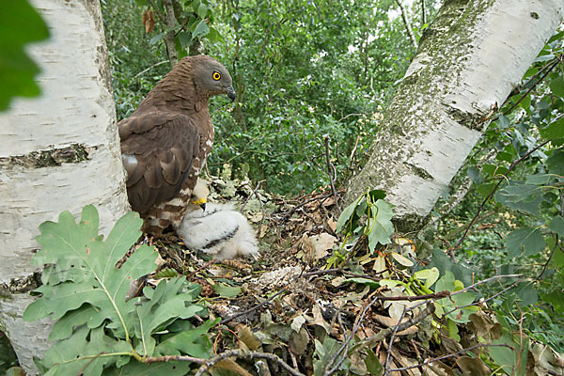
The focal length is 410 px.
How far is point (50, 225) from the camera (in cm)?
39.8
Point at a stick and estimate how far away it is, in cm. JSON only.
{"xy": [331, 173], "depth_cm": 72.5}
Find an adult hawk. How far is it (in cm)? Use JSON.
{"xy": [170, 140], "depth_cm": 81.2}
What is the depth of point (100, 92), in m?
0.42
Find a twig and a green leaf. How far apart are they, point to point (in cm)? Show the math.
Twig: pixel (452, 355), depth: about 42.5 cm
Green leaf: pixel (91, 268), depth: about 41.5 cm
Offset in the image plane: about 38.2 cm
Depth offset = 42.5 - 41.5 = 1.0 cm
Total distance = sqrt(offset in the image plane^2 + depth offset^2) = sqrt(38.2^2 + 1.0^2) = 38.2 cm
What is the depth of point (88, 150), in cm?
42.1
